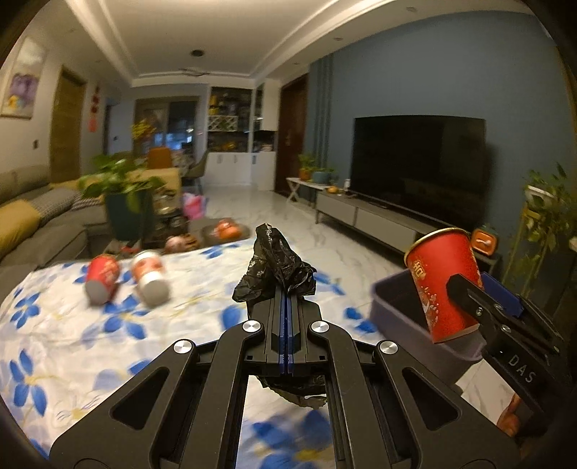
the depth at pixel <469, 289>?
106 mm
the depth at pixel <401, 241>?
1511 mm
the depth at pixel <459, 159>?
1167 mm
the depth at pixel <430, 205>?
1480 mm
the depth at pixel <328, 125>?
2817 mm
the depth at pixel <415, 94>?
1514 mm
